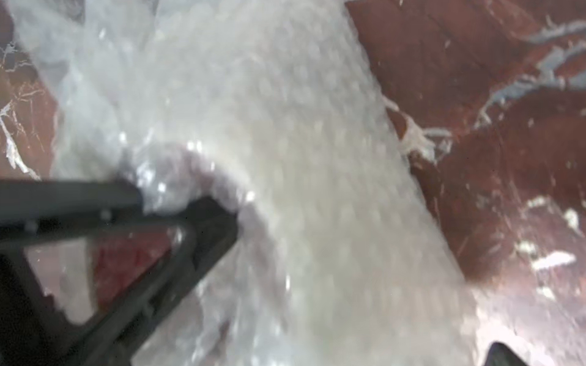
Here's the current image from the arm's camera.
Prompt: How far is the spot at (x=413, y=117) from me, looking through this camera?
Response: Close to 151 millimeters.

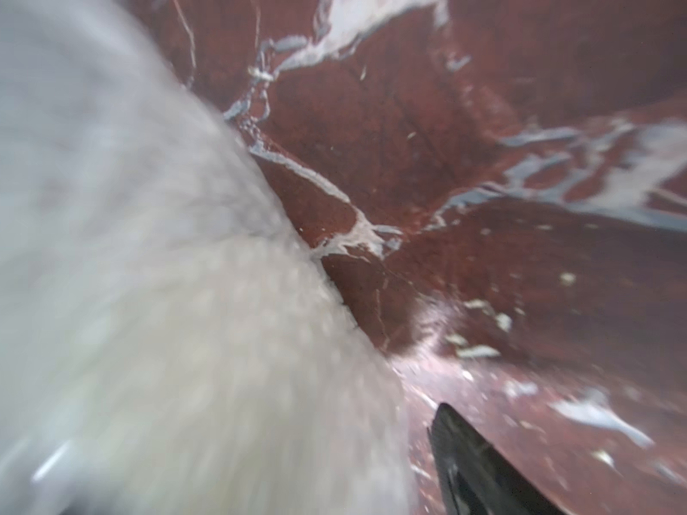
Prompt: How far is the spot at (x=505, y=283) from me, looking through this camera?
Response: Close to 100 millimeters.

